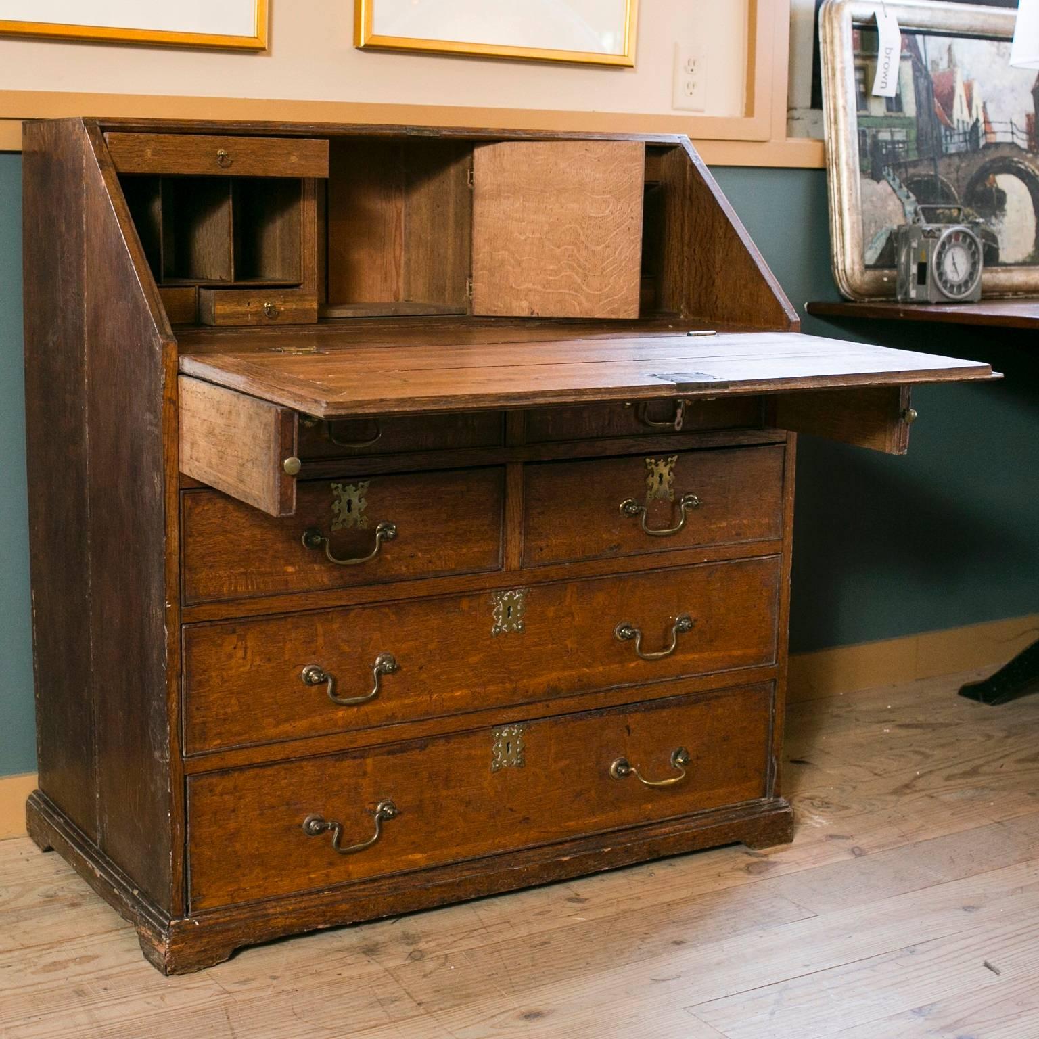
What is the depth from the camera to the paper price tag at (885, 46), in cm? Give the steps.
Edge pixels: (887, 9), (884, 97)
Actual size across the view ≈ 19.6 cm
Size in the image = √((887 − 884)² + (97 − 9)²) = 88 px
Focal length ≈ 1450 px
Distance = focal length × actual size ÷ size in the image = 1450 × 19.6 ÷ 88 = 323.0 cm
